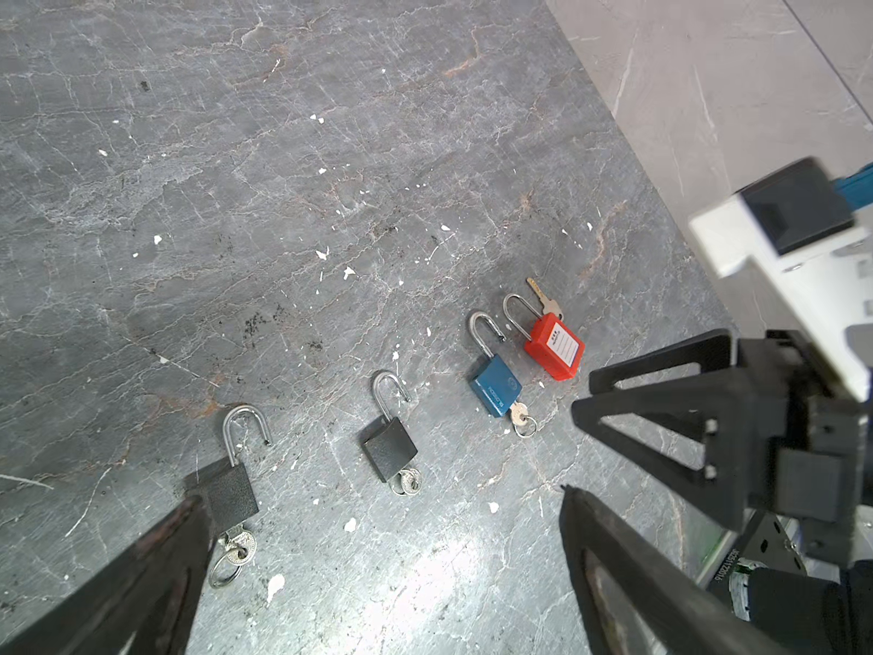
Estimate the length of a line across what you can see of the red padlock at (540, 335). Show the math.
Physical span ≈ 4.1 cm
Endpoints: (526, 350), (557, 318)
Apparent span = √((557 - 526)² + (350 - 318)²) = 45 px
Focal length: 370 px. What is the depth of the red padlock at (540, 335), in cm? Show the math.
Depth = focal length × physical span / apparent span = 370 × 4.1 / 45 = 33.7 cm
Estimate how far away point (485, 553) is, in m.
0.266
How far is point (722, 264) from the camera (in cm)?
16.2
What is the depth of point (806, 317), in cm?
14.4
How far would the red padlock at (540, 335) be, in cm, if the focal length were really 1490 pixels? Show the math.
Depth = focal length × physical span / apparent span = 1490 × 4.1 / 45 = 135.8 cm
